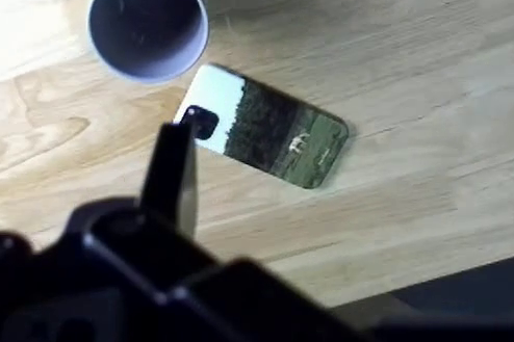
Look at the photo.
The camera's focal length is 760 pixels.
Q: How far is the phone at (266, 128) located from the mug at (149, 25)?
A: 14.2 cm
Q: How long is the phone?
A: 15.0 cm
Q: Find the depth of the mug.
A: 64.0 cm
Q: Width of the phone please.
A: 7.6 cm
